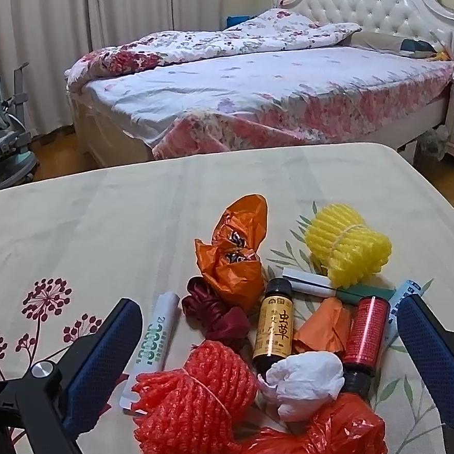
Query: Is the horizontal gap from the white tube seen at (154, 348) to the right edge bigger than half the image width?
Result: Yes
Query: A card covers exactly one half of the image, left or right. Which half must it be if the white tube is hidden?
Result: Left
